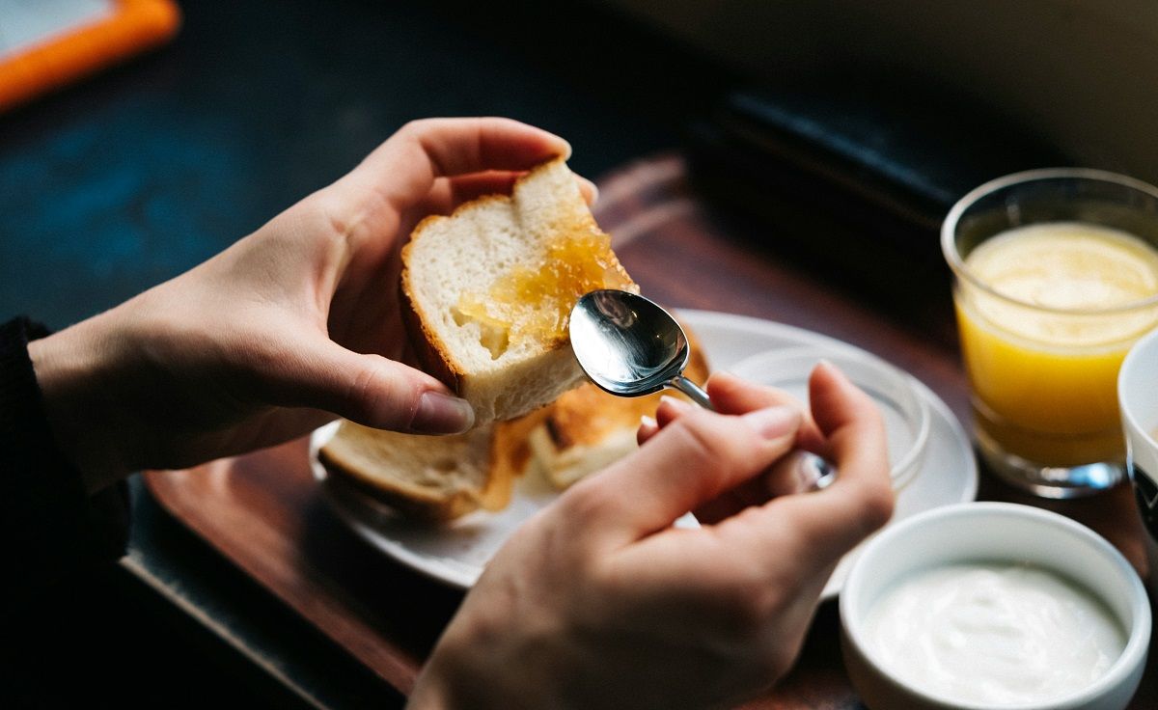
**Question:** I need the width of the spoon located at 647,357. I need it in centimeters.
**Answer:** 2.8 centimeters.

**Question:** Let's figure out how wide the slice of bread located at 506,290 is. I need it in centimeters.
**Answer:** 7.7 centimeters.

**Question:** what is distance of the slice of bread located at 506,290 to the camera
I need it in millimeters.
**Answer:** 582 millimeters.

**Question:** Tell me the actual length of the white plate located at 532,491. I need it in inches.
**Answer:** 8.7 inches.

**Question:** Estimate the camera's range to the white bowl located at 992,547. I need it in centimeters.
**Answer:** 57.1 centimeters.

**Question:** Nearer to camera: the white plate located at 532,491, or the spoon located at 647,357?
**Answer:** The spoon.

